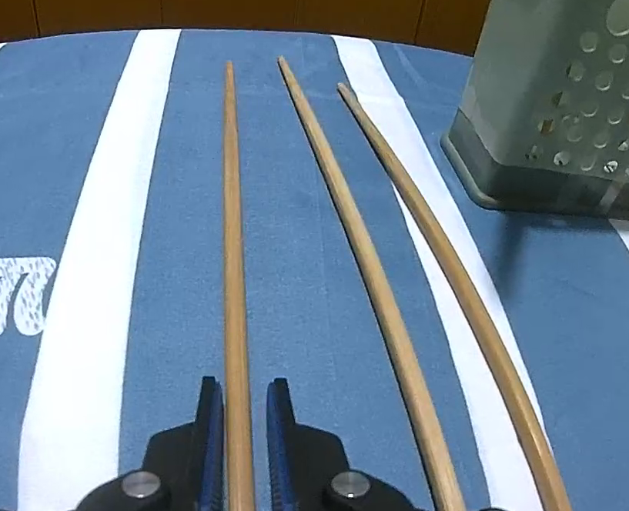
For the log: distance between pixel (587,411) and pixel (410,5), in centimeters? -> 140.4cm
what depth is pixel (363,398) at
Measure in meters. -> 0.136m
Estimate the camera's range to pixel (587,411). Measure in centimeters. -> 14.4cm
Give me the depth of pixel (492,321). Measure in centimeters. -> 16.3cm
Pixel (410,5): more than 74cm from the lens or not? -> yep
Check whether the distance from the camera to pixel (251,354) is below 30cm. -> yep
